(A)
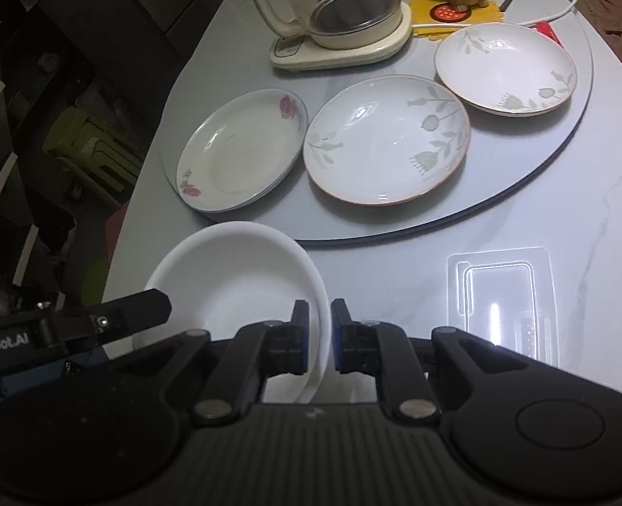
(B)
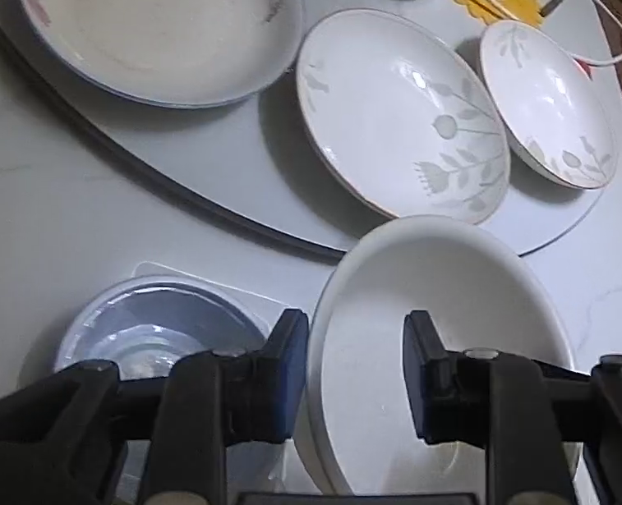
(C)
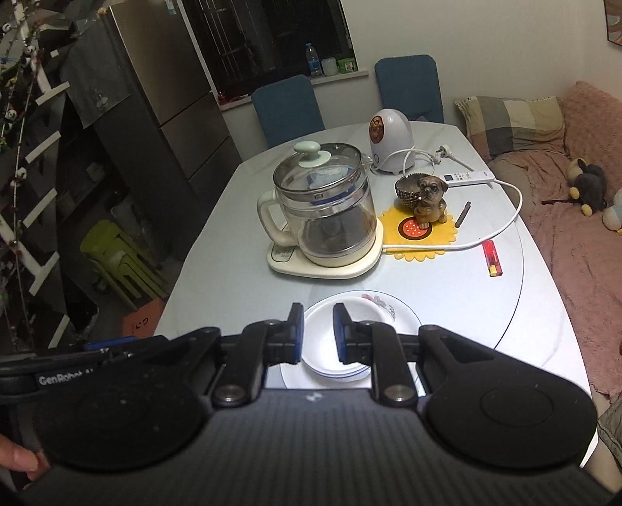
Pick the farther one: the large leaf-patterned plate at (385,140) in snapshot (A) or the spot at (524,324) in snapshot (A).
That would be the large leaf-patterned plate at (385,140) in snapshot (A).
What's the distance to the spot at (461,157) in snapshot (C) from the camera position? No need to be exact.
About 0.75 meters.
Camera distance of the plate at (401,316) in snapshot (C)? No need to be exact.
Depth: 0.39 meters.
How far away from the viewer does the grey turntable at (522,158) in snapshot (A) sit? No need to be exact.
Depth: 0.31 meters.
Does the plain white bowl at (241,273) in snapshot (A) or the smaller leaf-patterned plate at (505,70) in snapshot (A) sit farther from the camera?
The smaller leaf-patterned plate.
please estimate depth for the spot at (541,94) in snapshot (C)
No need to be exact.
I'd estimate 1.23 meters.
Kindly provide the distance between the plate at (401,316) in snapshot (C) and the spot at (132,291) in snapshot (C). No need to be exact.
approx 1.71 meters
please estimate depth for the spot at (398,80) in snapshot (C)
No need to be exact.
It's roughly 1.39 meters from the lens.
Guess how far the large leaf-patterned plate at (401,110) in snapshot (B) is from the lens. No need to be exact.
Roughly 0.46 meters.
